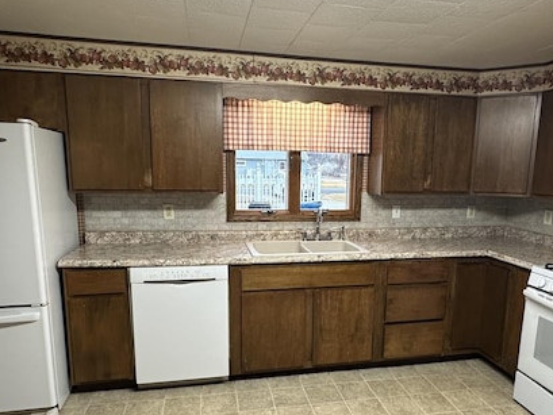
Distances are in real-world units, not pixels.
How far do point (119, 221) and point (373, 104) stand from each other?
2.14 m

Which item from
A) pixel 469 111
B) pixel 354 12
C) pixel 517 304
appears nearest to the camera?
pixel 354 12

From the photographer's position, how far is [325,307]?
120 inches

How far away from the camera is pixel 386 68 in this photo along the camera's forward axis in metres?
3.41

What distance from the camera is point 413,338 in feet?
10.5

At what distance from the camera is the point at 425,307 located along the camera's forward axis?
317 cm

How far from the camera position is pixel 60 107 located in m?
2.97

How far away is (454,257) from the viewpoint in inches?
124

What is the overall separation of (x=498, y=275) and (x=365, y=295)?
39.1 inches

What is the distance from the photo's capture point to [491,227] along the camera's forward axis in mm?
3848

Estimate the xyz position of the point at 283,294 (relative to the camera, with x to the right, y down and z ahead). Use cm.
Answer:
(5, 61, 298)

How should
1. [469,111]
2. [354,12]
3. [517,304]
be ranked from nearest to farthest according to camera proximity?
[354,12]
[517,304]
[469,111]

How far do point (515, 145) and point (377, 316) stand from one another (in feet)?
5.58

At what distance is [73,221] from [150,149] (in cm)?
75

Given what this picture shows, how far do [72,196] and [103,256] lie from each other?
21.7 inches

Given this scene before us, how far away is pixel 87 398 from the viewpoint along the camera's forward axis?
2825 mm

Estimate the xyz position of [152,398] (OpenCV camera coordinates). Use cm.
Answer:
(-82, 128, 282)

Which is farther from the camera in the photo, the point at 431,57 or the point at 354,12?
the point at 431,57

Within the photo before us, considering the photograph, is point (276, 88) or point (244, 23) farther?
point (276, 88)

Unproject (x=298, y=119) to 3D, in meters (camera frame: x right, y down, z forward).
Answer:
(0.18, -0.67, 3.39)

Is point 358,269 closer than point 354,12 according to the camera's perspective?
No

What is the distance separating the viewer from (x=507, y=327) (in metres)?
2.92

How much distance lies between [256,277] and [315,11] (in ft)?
5.44
